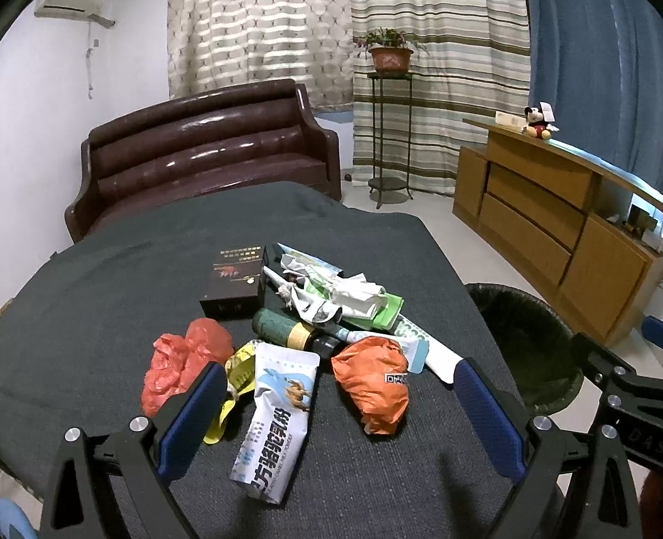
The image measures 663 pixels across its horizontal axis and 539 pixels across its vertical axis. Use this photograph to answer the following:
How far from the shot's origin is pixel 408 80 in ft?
5.219

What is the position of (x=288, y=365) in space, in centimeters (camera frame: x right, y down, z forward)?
(-2.5, 5.5, 15.4)

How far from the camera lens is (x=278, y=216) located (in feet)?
1.551

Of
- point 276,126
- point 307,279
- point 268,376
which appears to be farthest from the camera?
point 276,126

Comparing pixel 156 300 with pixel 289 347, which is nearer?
pixel 289 347

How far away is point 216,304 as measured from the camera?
22.8 centimetres

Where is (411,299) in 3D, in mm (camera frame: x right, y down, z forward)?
(72, 27, 247)

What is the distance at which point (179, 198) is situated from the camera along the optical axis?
4.750 feet

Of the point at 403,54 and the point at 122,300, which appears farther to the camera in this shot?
the point at 403,54

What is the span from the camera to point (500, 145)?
42.72 inches

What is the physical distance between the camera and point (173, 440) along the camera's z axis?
0.196ft

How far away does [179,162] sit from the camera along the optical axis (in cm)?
171.7

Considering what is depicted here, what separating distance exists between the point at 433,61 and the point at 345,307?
2133 millimetres

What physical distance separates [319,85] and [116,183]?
5.746 ft

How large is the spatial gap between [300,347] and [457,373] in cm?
10.0

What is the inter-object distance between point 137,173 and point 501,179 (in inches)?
92.36

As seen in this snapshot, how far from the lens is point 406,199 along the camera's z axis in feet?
6.539

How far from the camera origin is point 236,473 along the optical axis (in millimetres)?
94

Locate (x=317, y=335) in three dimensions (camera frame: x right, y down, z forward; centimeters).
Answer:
(-0.9, 4.2, 17.3)

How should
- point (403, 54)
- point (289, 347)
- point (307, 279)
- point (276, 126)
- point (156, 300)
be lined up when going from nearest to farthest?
point (289, 347) < point (307, 279) < point (156, 300) < point (403, 54) < point (276, 126)

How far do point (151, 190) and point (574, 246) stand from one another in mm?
2443

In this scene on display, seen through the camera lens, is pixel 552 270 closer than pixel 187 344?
No

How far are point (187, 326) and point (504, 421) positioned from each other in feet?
0.818
